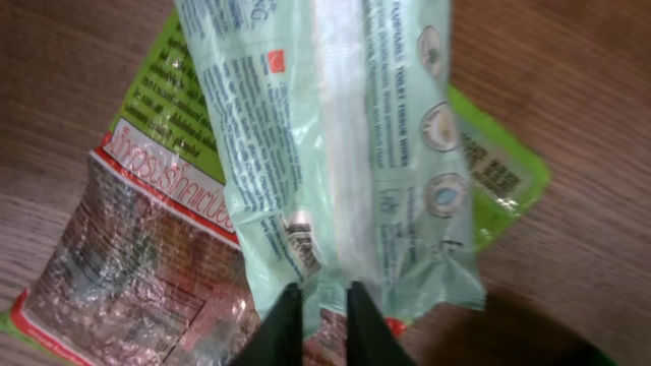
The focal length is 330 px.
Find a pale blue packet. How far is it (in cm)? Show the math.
Pixel: (349, 199)
Endpoints: (224, 168), (458, 141)
Apparent size = sqrt((458 - 224)^2 + (168 - 141)^2) = 236 px
Actual size ≈ 6.2 cm
Depth = focal length * actual size / apparent size = 330 * 6.2 / 236 = 8.7 cm
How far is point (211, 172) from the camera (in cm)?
10.8
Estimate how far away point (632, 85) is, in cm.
12.2
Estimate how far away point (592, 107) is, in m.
0.12
